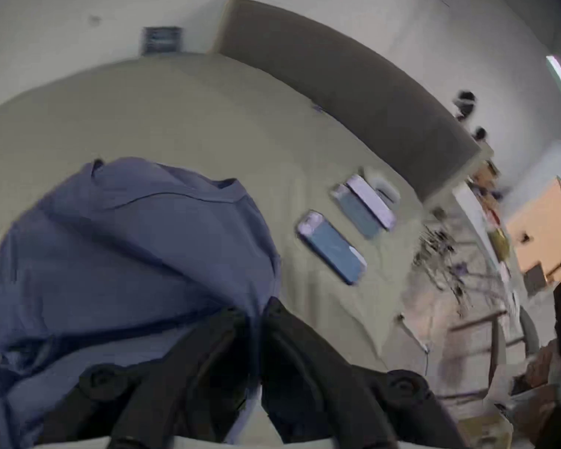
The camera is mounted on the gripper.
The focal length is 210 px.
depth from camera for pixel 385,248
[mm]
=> 451 millimetres
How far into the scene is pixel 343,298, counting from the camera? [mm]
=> 331 millimetres
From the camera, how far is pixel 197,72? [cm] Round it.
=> 53 centimetres
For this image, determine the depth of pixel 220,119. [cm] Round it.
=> 42 centimetres
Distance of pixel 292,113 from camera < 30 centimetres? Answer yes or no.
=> no
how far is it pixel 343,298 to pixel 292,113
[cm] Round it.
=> 50 centimetres
